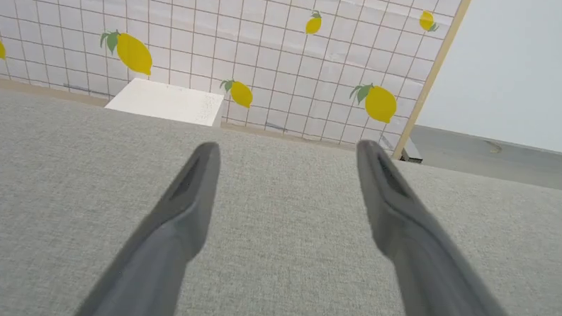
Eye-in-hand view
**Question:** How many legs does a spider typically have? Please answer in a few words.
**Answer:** Eight legs.

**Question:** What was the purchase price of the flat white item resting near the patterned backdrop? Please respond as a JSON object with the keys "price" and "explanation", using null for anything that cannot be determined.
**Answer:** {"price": null, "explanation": "The price of the white item cannot be determined from the photo."}

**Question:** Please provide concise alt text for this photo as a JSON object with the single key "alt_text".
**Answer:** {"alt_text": "Two dark gripper fingers above a bare grey surface, with a white grid-patterned backdrop decorated with yellow lemons behind it."}

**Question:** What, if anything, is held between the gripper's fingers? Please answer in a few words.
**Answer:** Nothing; the gripper is empty.

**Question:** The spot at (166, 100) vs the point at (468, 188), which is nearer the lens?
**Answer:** The point at (468, 188).

